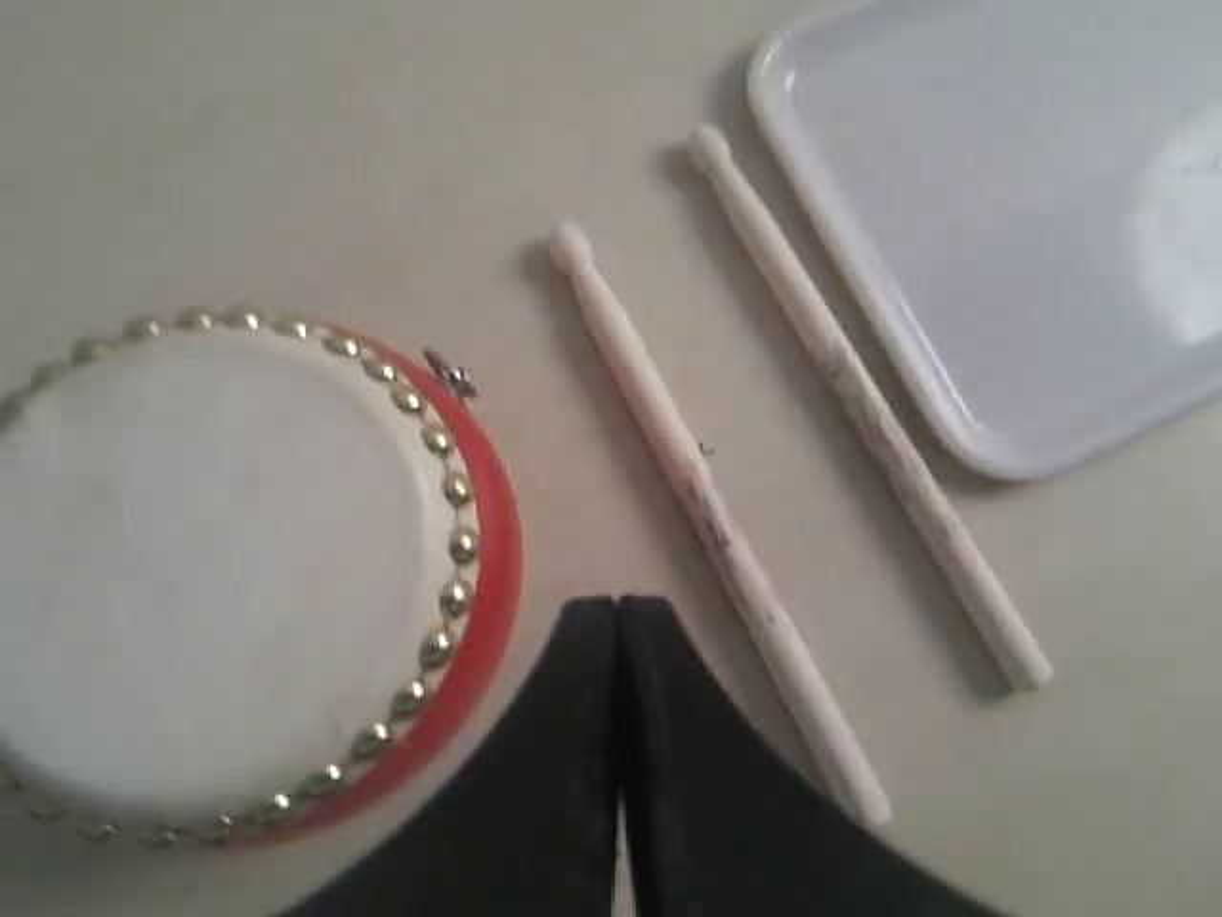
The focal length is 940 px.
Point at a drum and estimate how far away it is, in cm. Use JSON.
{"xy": [260, 545], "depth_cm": 20.5}
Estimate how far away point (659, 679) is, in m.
0.09
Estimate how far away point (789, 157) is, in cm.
35.2
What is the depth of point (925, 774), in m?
0.30
